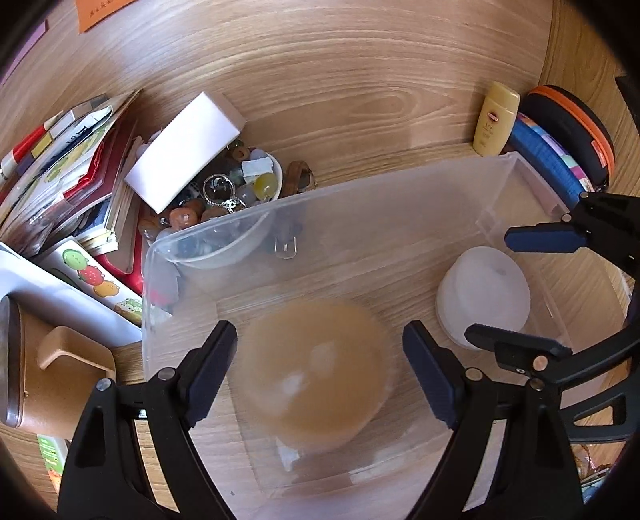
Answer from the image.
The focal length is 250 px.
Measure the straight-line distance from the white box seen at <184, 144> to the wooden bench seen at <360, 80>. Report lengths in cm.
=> They're about 15.8 cm apart.
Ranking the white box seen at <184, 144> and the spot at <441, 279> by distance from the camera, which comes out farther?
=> The spot at <441, 279>.
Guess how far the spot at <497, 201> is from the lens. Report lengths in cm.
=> Close to 16.7 cm.
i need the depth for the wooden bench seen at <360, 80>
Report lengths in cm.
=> 17.2 cm from the camera.
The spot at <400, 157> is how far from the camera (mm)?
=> Looks like 246 mm.
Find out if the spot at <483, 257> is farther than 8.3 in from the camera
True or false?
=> False.
